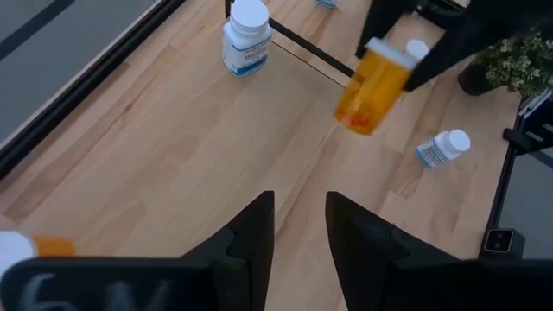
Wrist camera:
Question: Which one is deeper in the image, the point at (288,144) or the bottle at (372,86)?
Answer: point at (288,144)

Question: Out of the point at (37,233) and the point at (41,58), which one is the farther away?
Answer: point at (41,58)

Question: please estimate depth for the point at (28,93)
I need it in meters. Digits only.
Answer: 1.25

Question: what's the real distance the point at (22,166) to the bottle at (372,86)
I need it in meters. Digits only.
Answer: 0.50

